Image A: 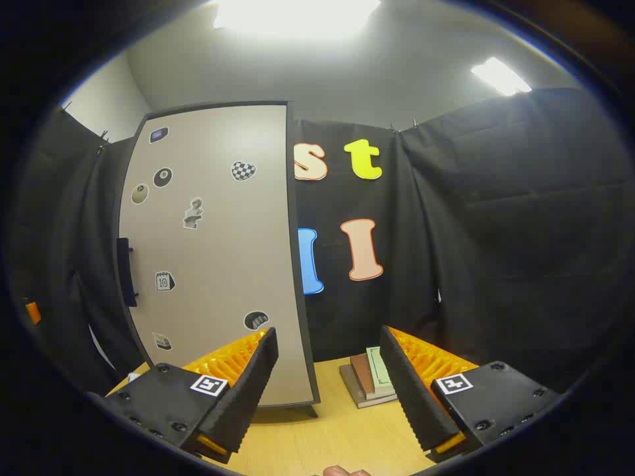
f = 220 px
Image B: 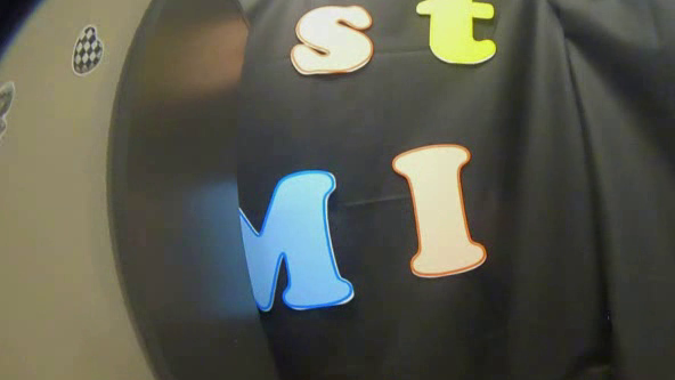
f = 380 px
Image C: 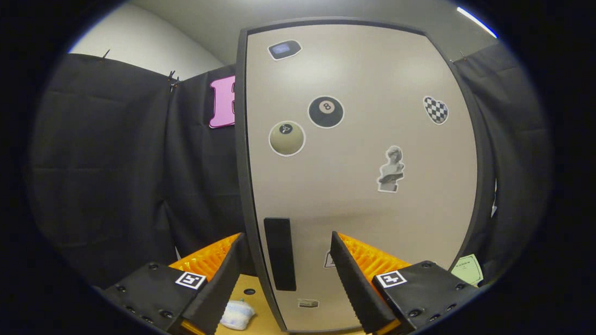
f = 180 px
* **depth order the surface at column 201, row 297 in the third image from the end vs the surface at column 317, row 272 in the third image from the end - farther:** the surface at column 317, row 272 in the third image from the end
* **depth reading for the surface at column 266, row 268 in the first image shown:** 374 mm
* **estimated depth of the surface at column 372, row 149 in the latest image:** 206 mm
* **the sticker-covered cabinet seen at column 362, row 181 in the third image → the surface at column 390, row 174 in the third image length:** 39 mm
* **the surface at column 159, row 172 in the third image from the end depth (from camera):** 328 mm
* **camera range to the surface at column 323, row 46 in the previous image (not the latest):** 821 mm
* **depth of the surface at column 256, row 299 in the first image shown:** 365 mm
